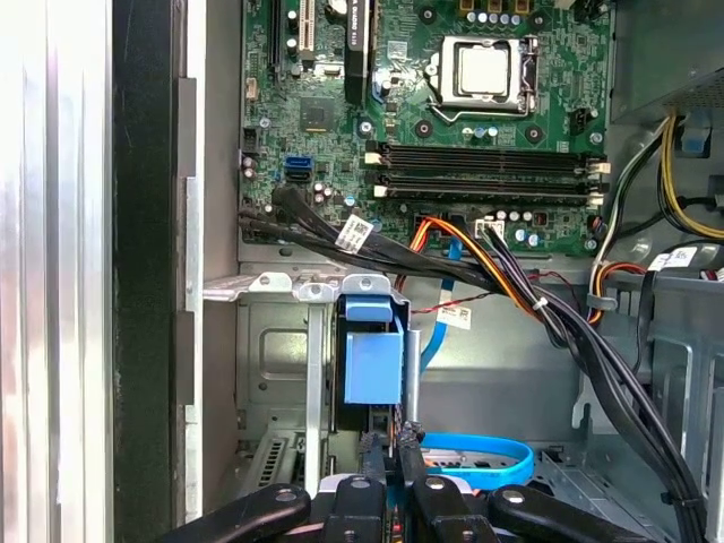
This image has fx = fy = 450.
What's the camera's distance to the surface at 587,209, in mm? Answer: 307 millimeters
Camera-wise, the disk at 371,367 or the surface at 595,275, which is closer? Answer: the disk at 371,367
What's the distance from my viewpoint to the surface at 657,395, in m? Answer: 0.252 meters
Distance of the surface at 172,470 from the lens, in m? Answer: 0.147 meters
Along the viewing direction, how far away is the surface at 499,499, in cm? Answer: 10.2 centimeters
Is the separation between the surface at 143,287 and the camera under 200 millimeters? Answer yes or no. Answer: yes
